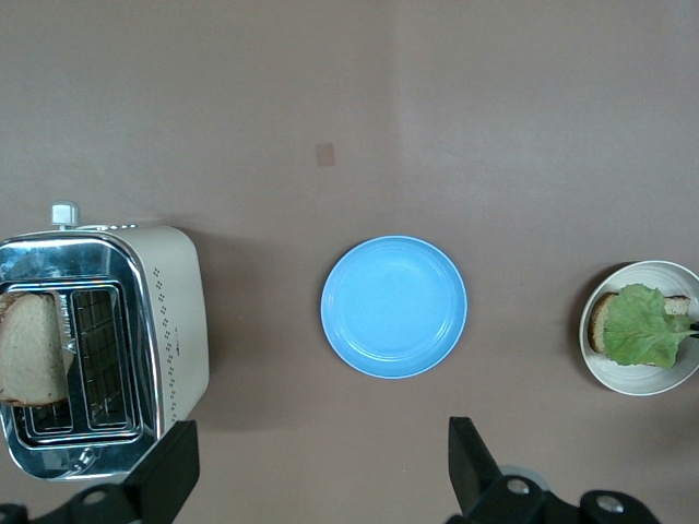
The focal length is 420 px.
<question>Give three numbers, x, y, z, in centimetres: the position of the top bread slice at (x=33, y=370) relative to the camera, with axes x right, y up, z backward.</question>
<answer>(-29.3, -9.5, -38.4)</answer>
<question>Camera-frame coordinates of the toaster (x right, y up, z backward), in centimetres?</question>
<answer>(-21.6, -1.7, -39.5)</answer>
